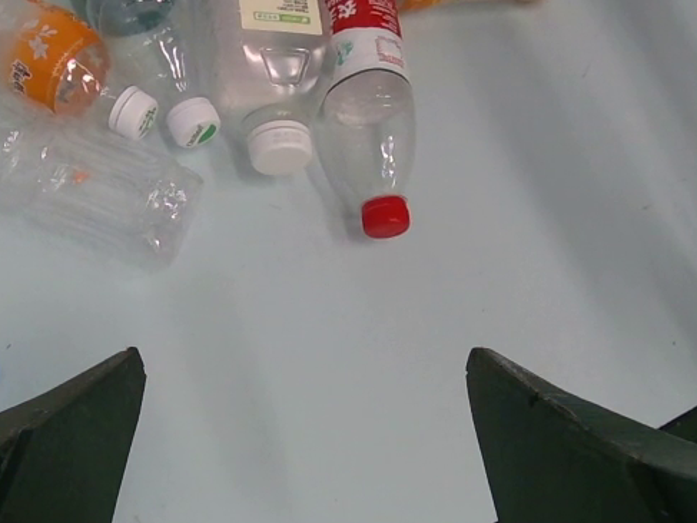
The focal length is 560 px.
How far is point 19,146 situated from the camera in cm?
31.3

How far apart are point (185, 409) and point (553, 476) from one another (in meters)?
0.272

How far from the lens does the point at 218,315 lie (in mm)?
352

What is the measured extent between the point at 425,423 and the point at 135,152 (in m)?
0.257

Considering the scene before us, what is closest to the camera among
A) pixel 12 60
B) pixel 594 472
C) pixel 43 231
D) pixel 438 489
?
pixel 594 472

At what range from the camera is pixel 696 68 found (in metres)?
0.598

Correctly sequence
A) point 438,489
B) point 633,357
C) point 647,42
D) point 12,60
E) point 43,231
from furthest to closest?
point 647,42 > point 633,357 > point 438,489 > point 43,231 > point 12,60

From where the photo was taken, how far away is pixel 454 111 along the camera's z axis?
1.554 ft

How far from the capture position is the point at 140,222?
35.0 centimetres

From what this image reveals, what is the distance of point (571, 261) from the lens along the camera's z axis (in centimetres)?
46.1

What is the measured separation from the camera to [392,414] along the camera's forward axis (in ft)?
1.208

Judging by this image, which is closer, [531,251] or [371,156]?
[371,156]

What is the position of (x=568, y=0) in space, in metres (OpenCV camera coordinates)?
(0.212, -0.251, 0.569)

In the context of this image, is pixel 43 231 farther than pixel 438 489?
No

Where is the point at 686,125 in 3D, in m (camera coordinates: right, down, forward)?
(0.322, -0.129, 0.563)

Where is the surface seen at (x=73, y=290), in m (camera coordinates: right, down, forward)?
(-0.167, 0.017, 0.327)

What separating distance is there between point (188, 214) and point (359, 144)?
0.125 meters

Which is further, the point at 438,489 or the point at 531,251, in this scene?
the point at 531,251

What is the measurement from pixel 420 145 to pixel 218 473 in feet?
0.935

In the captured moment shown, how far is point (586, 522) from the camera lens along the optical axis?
82 mm

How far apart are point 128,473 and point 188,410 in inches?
1.91

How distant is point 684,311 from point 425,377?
25.1cm

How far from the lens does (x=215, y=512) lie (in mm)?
312
